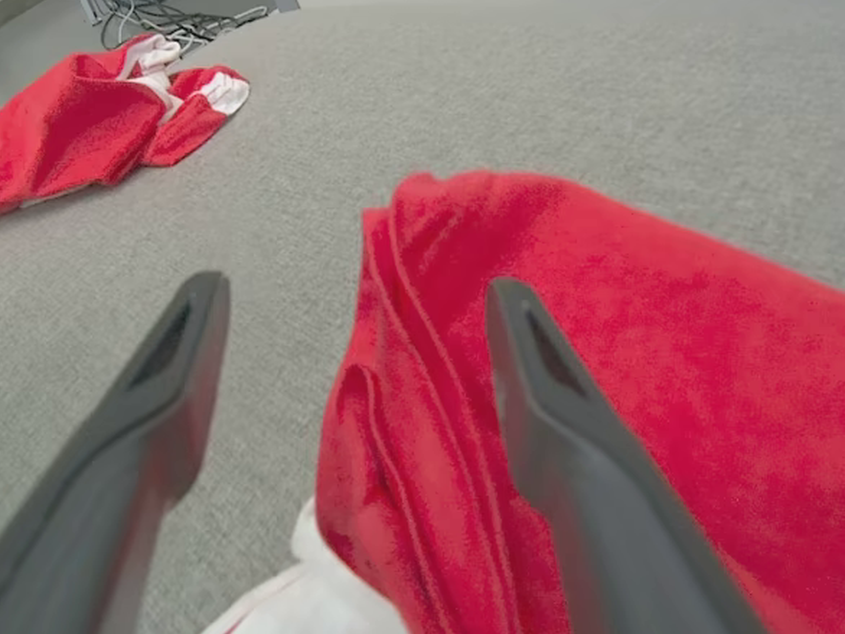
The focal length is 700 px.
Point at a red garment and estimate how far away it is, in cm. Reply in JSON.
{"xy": [110, 115], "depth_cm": 38.7}
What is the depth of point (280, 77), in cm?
43.5
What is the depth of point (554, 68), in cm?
32.4
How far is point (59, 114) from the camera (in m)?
0.378
